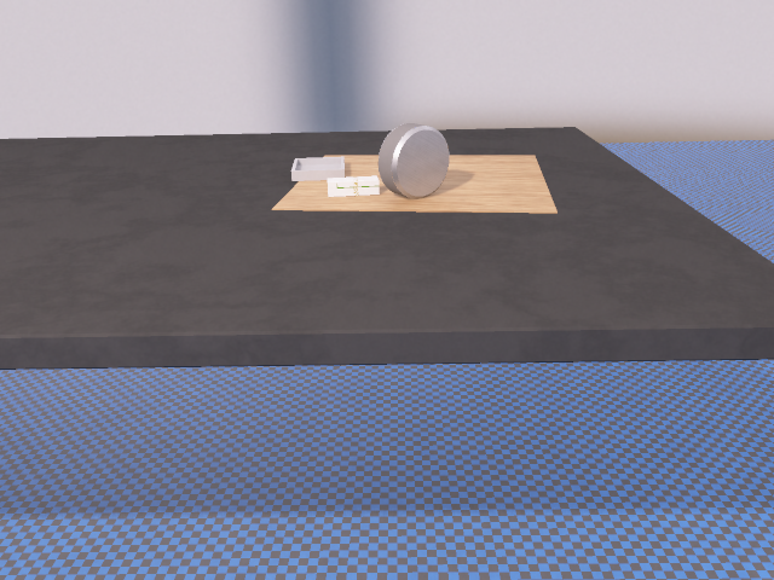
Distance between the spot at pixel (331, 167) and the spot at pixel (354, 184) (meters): 0.149 m
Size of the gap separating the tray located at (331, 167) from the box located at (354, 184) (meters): 0.069 m
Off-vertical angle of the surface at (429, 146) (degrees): 0 deg
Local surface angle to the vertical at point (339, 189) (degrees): 0 deg
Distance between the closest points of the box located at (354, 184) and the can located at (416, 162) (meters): 0.016 m
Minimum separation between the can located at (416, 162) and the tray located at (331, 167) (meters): 0.112 m
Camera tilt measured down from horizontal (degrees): 23 deg
